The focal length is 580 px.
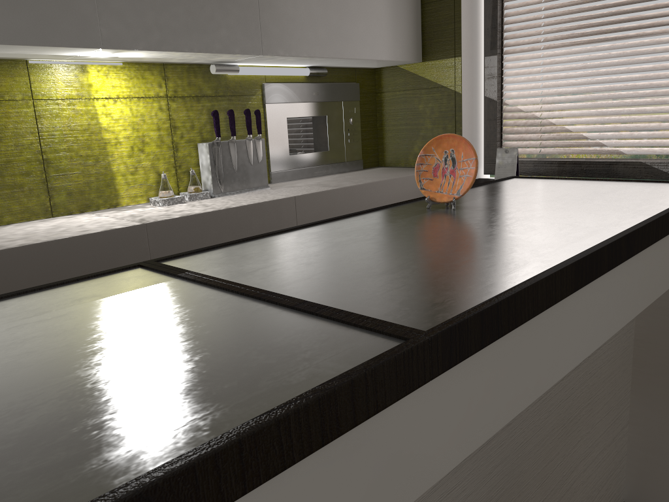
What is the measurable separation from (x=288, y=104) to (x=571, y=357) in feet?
6.96

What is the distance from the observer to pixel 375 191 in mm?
2651

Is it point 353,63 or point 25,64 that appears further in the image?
point 353,63

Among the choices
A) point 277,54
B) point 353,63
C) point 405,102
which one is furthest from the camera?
point 405,102

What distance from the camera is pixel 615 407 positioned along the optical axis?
185cm

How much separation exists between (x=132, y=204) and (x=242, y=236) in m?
0.51

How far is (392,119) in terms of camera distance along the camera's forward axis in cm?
322

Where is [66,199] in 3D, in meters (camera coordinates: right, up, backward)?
(-0.98, 0.19, -2.12)

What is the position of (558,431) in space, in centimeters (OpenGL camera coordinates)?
(59, -48, -153)

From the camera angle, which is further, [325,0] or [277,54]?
[325,0]

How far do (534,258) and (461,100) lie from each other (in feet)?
6.85

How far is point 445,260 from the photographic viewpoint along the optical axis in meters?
1.00

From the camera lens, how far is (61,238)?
5.51ft

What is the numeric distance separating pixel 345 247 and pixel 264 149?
1.51 meters

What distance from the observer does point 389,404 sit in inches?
24.1

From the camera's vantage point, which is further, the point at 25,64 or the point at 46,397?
the point at 25,64

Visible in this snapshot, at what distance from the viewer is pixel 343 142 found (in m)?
3.11

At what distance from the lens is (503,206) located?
1515 mm

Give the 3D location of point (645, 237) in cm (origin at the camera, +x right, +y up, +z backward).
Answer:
(64, 3, -119)

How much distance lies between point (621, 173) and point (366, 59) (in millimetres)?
1266

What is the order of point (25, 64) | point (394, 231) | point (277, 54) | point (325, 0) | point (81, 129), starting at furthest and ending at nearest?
point (325, 0) > point (277, 54) > point (81, 129) > point (25, 64) > point (394, 231)

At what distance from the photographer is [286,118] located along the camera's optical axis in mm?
2805

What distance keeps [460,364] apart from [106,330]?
1.49ft
